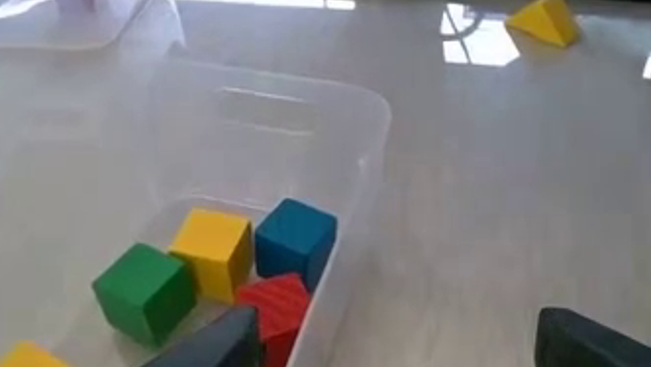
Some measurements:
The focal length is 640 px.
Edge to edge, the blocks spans 3.9 centimeters.
